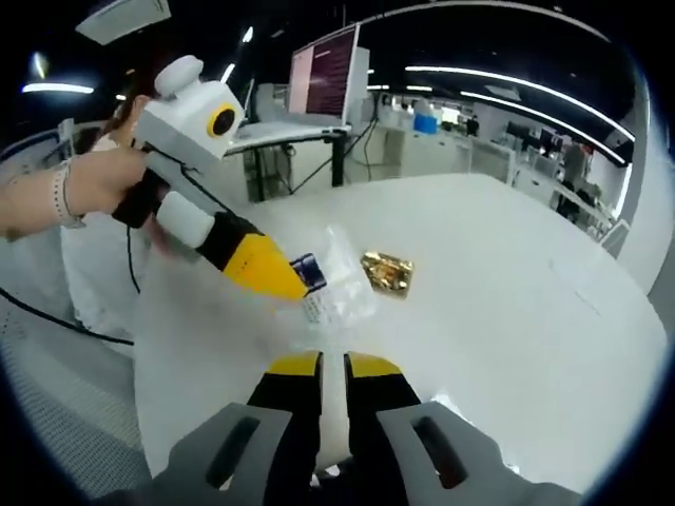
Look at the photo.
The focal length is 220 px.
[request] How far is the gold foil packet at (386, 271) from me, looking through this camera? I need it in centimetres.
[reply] 25.7
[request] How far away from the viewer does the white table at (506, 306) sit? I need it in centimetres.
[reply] 20.6
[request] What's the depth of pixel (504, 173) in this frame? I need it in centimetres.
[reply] 128.1
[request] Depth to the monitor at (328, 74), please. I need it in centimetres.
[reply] 38.4
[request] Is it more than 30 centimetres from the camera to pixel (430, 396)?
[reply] Nope.
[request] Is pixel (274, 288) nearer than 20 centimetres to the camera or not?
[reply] Yep.
